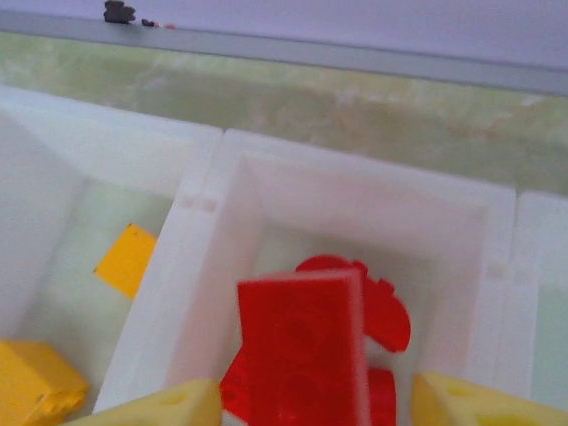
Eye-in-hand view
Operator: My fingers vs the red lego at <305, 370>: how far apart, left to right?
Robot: left by 0.002 m
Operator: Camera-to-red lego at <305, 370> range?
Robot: 0.079 m
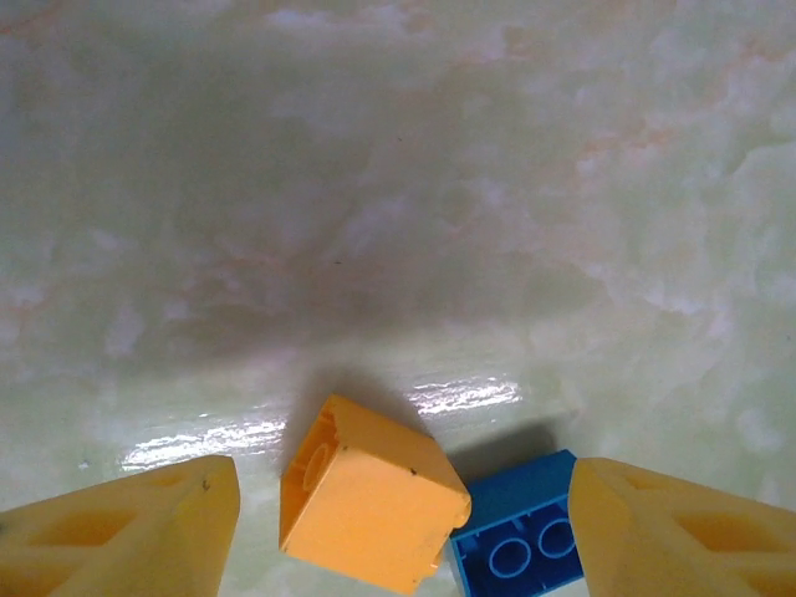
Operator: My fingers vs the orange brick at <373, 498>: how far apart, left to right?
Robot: left by 0.007 m
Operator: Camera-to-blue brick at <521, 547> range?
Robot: 0.147 m
